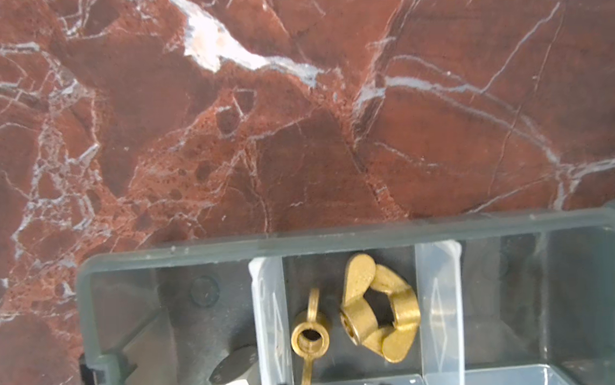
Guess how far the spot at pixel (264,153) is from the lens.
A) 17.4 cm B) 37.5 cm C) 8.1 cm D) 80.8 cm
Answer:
A) 17.4 cm
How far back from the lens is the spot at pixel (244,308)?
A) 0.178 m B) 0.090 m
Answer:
A) 0.178 m
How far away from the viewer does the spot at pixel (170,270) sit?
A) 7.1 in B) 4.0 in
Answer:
A) 7.1 in
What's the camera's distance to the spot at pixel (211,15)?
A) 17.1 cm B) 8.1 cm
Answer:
A) 17.1 cm
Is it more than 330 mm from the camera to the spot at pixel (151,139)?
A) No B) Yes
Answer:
A) No
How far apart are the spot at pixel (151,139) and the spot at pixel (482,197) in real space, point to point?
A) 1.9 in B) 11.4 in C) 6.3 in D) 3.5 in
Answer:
C) 6.3 in
